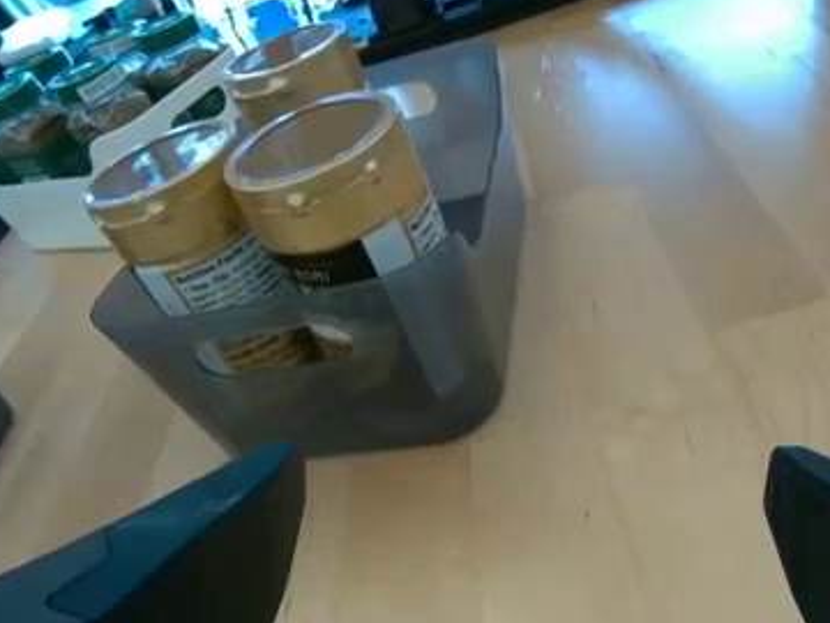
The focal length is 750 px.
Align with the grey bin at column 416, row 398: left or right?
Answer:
Left
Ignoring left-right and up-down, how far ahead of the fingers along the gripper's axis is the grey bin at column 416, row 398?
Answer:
About 14.4 centimetres
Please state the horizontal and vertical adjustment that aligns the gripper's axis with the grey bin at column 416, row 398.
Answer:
2.9 centimetres left, 4.9 centimetres down
